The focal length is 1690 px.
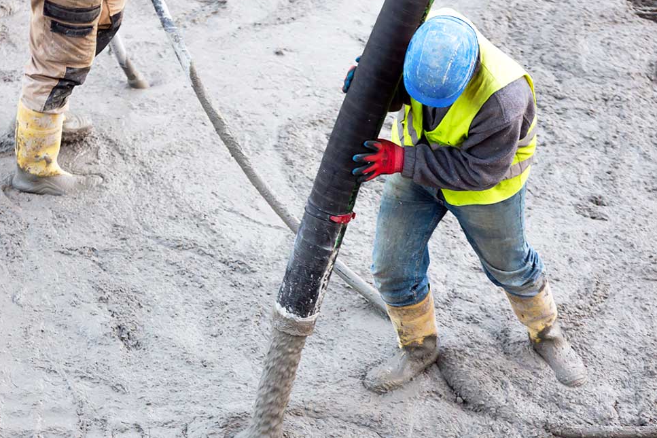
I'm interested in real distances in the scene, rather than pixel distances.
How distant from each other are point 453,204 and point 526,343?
5.14 feet

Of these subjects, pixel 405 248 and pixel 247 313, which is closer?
pixel 405 248

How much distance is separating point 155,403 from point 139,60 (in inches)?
133

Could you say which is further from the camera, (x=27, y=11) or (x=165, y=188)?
(x=27, y=11)

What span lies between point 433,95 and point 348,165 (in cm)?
37

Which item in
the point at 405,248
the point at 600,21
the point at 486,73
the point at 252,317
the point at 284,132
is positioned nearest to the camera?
the point at 486,73

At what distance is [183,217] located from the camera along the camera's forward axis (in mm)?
7907

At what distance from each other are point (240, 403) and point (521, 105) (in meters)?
1.95

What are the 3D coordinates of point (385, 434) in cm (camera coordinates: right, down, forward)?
(22, 83, 647)

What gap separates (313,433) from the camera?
6421mm

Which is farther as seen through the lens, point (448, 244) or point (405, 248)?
point (448, 244)

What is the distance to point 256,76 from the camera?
30.6 ft

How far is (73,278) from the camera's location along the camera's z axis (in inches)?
287

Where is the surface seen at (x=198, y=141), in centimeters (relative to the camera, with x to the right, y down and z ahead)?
(-66, -40, 863)

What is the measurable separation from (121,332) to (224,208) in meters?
1.27

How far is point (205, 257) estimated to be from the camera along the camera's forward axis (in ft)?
24.9

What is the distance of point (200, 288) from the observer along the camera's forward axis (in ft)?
24.1

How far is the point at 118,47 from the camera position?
28.0 ft

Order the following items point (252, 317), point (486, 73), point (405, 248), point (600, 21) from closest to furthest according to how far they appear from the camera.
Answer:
1. point (486, 73)
2. point (405, 248)
3. point (252, 317)
4. point (600, 21)

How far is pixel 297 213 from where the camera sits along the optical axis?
8.07 meters

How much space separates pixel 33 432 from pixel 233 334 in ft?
3.79

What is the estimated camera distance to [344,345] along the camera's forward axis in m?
7.09

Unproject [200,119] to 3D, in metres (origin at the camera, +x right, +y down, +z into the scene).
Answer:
(-0.67, -0.52, 8.83)
